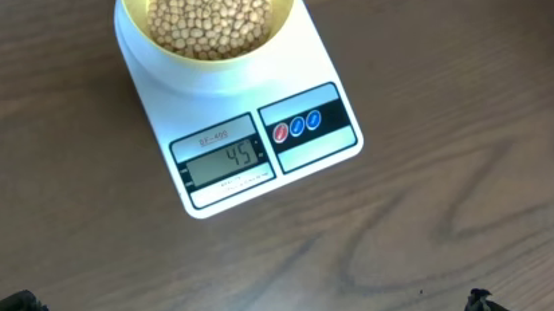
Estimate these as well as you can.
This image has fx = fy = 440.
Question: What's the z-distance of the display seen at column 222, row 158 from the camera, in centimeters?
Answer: 32.8 cm

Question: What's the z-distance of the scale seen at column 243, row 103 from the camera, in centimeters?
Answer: 33.6 cm

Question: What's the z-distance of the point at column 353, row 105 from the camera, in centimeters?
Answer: 37.5 cm

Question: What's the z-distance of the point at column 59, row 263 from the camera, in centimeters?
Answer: 31.2 cm

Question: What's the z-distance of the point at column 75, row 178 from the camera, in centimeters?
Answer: 32.7 cm

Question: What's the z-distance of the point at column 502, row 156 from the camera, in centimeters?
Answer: 38.6 cm

